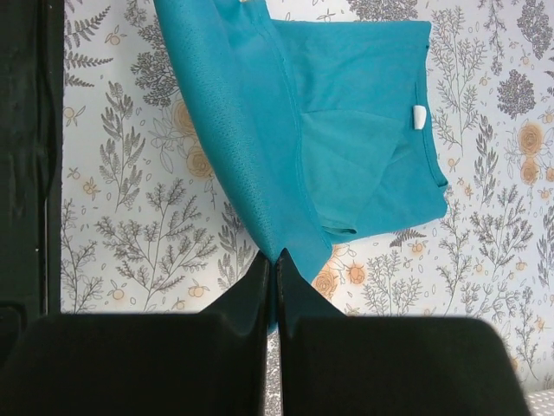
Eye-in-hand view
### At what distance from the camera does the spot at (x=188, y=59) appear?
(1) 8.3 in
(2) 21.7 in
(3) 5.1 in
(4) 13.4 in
3

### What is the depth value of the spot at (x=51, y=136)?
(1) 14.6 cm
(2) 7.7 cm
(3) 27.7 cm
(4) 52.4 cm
3

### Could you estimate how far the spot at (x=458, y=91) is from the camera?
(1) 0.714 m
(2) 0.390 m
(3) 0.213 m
2

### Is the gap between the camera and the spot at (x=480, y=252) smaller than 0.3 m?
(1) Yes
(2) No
2

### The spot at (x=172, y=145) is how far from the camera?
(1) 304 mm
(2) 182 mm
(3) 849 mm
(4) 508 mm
1

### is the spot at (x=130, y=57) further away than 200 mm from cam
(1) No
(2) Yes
2

